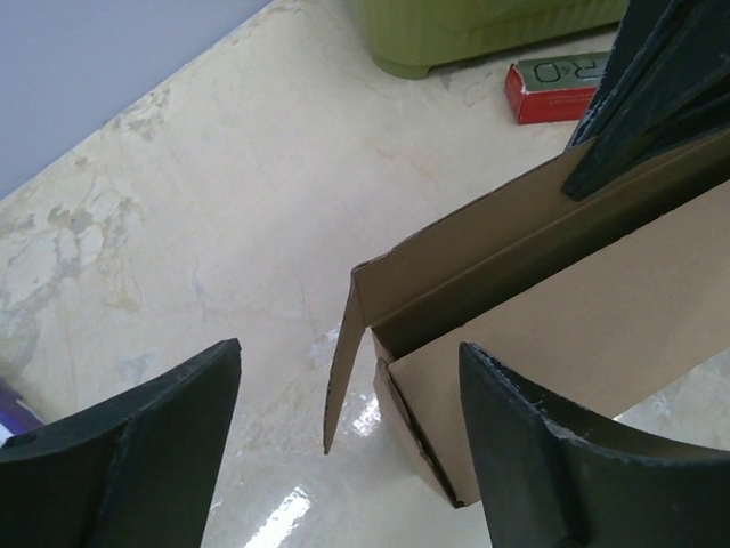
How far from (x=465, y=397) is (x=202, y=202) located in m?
0.374

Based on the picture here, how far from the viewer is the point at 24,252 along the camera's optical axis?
0.420 metres

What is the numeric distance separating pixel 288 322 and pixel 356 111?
24.0cm

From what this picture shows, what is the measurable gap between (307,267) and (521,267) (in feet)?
0.787

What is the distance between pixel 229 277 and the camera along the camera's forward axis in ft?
1.316

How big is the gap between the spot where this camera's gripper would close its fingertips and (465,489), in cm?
6.9

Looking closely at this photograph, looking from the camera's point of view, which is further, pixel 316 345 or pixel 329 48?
pixel 329 48

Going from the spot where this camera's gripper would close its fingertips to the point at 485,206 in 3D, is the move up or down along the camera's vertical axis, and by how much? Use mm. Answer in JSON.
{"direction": "up", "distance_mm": 49}

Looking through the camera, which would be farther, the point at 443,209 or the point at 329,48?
the point at 329,48

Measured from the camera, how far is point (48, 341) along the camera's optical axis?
38.3 cm

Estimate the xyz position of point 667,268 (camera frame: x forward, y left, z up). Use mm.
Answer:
(189, -127, 4)

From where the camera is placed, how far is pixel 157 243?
41.8 centimetres

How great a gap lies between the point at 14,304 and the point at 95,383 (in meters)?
0.118

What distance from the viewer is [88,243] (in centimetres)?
42.1

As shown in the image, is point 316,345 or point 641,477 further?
point 316,345

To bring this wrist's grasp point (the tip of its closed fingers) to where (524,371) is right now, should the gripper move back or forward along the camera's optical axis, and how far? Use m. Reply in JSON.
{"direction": "forward", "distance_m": 0.028}

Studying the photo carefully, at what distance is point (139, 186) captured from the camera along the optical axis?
44.5 cm

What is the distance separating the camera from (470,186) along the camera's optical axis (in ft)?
1.411

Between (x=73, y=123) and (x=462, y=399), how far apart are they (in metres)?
0.507

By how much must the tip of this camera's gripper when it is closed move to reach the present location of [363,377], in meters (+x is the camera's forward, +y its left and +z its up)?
(0.213, -0.001, -0.056)

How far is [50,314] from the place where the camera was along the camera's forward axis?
0.394 meters

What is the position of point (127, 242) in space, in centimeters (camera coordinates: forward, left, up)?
(42.0, 23.3, 3.3)

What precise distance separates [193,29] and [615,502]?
0.588 metres

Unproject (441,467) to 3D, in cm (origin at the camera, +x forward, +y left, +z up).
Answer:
(16.5, -2.6, -7.1)

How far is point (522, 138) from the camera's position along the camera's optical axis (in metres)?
0.450

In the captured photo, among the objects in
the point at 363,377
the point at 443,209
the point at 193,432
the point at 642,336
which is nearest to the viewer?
the point at 193,432

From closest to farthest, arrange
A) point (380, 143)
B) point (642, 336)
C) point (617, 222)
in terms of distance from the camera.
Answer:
point (642, 336), point (617, 222), point (380, 143)
